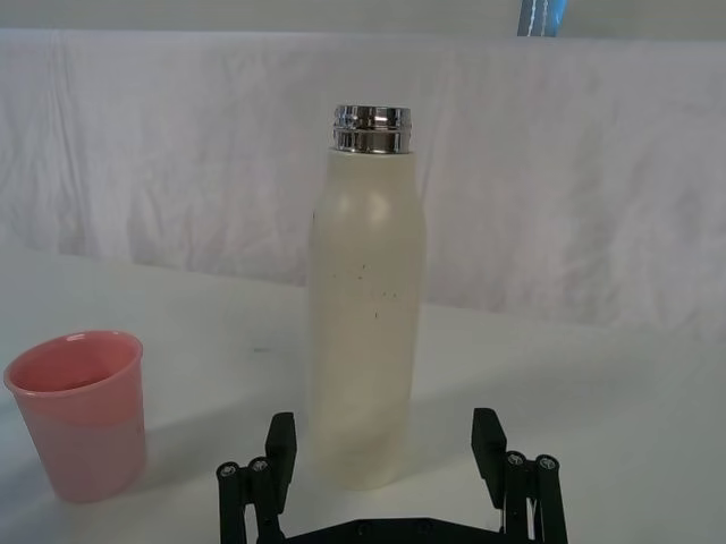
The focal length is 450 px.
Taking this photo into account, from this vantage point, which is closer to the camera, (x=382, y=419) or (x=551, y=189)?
(x=382, y=419)

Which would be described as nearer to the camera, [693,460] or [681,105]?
[693,460]

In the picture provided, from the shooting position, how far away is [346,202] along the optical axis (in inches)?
8.50

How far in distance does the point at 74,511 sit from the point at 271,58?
51.2cm

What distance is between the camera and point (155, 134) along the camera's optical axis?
0.623 meters

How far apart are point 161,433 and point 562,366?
0.351 m

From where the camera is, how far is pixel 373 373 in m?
0.234

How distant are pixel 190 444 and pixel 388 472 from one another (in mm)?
140

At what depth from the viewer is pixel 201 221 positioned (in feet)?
2.136

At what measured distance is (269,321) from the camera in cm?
49.0

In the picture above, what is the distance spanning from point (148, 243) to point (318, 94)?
352 mm

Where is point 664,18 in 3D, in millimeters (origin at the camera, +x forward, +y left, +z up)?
(641, -430, 378)

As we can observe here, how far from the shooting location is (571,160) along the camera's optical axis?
20.49 inches

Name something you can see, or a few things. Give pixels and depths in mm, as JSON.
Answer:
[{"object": "pink cup lid", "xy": [79, 411], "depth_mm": 233}, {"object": "cream-white thermos", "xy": [365, 307], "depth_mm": 224}]

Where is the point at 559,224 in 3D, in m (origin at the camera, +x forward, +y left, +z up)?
(0.548, -0.237, 0.067)

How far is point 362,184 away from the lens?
21.2cm

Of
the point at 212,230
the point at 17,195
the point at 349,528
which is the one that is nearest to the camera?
the point at 349,528

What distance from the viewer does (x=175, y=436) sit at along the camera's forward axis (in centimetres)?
31.5
